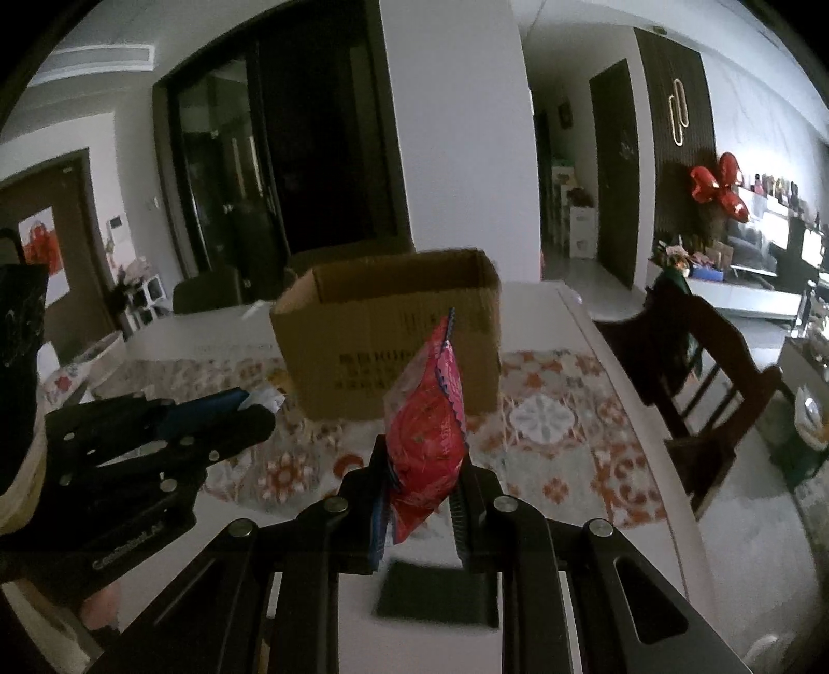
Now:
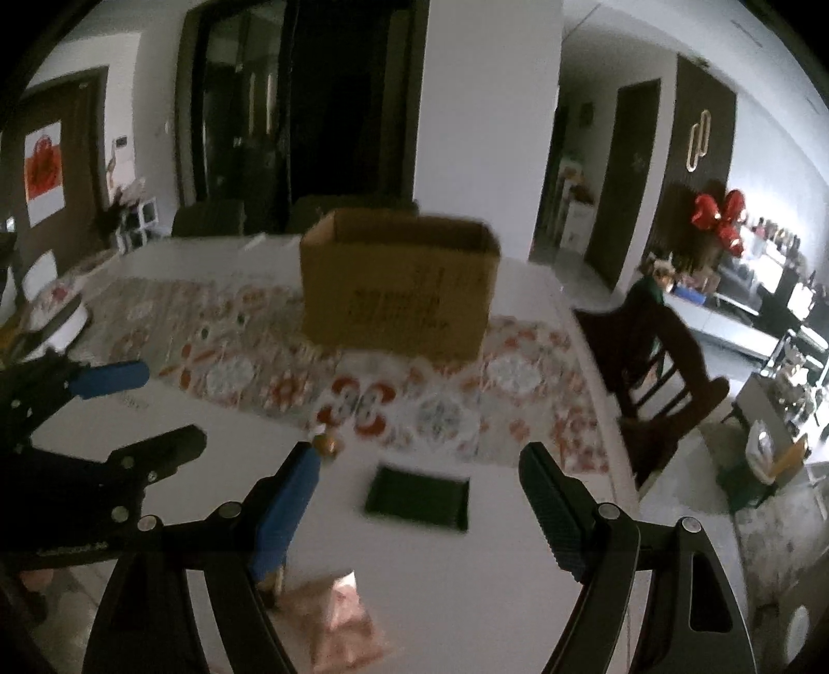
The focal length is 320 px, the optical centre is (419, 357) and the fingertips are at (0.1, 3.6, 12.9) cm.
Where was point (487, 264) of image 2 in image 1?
[485, 299]
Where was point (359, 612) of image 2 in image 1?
out of view
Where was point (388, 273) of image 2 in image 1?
[373, 331]
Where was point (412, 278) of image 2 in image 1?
[402, 331]
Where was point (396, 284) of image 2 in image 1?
[385, 341]
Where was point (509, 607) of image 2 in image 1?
out of view
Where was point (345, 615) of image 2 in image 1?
out of view
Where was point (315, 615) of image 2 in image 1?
out of view
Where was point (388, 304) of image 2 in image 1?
[380, 365]
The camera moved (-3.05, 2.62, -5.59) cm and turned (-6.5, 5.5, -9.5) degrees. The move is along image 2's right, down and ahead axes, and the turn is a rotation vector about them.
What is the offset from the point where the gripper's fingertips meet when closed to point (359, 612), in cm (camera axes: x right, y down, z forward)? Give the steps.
Same point in image 1: out of view, so can't triangulate
Estimated depth ≈ 16.6 cm
Right of the camera ≈ -4.2 cm
Down from the camera ≈ 17.7 cm
Offset = (right, down, depth) - fingertips = (-4.2, 17.7, 16.6) - (0.1, 3.6, 12.9) = (-4.3, 14.1, 3.7) cm
Would the fingertips close on that exact spot? no
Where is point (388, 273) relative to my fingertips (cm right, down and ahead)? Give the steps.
Same point in image 1: (373, 331)
Lens distortion: small
Corrected for the turn = (373, 331) rotated by (6.5, -5.5, 9.5) degrees = (348, 283)
Disparity in x = 348 - 388 = -40 px
Pixels from centre = 348 - 419 = -71 px
Depth = (focal length · move right - pixels from centre · move ahead) / disparity = (320 · (-3.05) - (-71) · (-5.59)) / (-40) = (-976 - 396.89) / (-40) = -1372.89 / (-40) = 34.3 cm
Right of the camera ≈ -3.4 cm
Down from the camera ≈ -9.2 cm
Offset = (right, down, depth) - fingertips = (-3.4, -9.2, 34.3) - (0.1, 3.6, 12.9) = (-3.5, -12.8, 21.4) cm
Would the fingertips close on that exact spot? no
